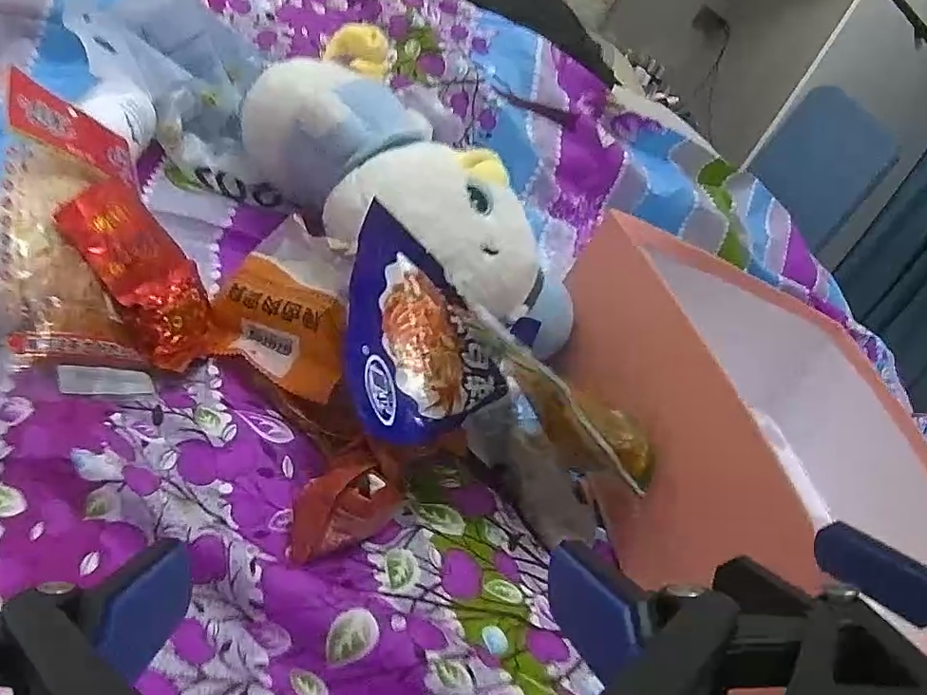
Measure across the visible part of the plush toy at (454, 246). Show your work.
Real size ~ 25.7 cm
Endpoints: (284, 62), (553, 353)
Size in the image = sqrt((553 - 284)**2 + (353 - 62)**2) = 396 px
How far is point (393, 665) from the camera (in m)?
0.256
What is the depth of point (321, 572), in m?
0.291
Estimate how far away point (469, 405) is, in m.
0.339
